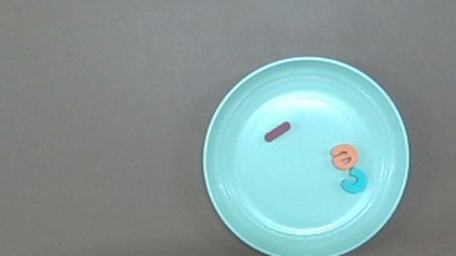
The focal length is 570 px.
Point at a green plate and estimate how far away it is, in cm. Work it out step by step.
Pixel: (287, 196)
Edges: (203, 158), (408, 158)
Span in the image = 408 − 203 = 205 px
Real span ≈ 19.7 cm
Distance from the camera = focal length × real span / span in the image = 570 × 19.7 / 205 = 54.8 cm
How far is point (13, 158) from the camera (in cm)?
58.3
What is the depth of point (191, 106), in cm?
57.0
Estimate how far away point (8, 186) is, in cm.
58.8
